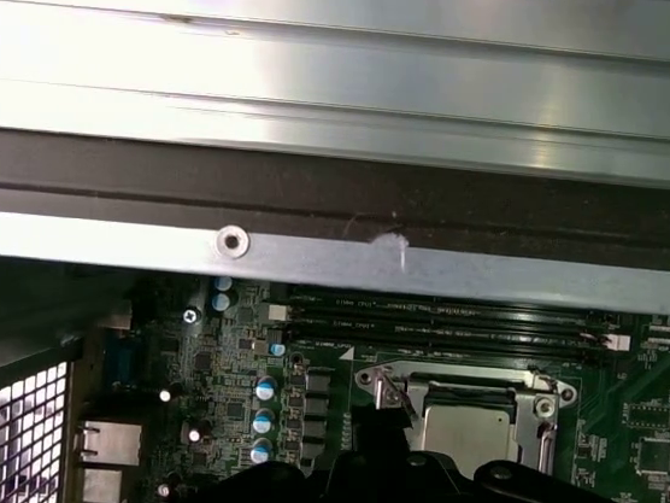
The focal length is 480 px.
Query: How far from the camera would you say the point at (216, 212) is? Answer in a sentence.
Result: The camera is separated from the point at (216, 212) by 70 millimetres.
Query: the point at (45, 175) or the point at (80, 498) nearer to camera
Answer in a sentence.
Result: Between the point at (45, 175) and the point at (80, 498), the one that comes first in depth is the point at (45, 175).
Query: what is distance between the point at (457, 413) and the point at (216, 212)
Answer in a sentence.
Result: The Euclidean distance from the point at (457, 413) to the point at (216, 212) measures 177 millimetres.
Query: Verify: the point at (598, 474) has smaller depth from the camera than the point at (6, 247).
Result: No
Query: What's the distance to the point at (457, 413) from the camera position? Answer in a sentence.
Result: Looking through the camera, the point at (457, 413) is about 211 millimetres away.
Query: Where along the depth axis is the point at (446, 422), counting from the camera? Answer in a sentence.
Result: In camera coordinates, the point at (446, 422) has a depth of 212 millimetres.
Query: Roughly how far is the point at (598, 474) from the point at (80, 498) in the actual scene? Reply in plain English.
Result: Straight-line distance, the point at (598, 474) to the point at (80, 498): 227 millimetres.
Query: If I drew a straight line from the point at (6, 247) to the point at (446, 422), how long would it be? Answer in a sentence.
Result: The 3D distance between the point at (6, 247) and the point at (446, 422) comes to 188 millimetres.
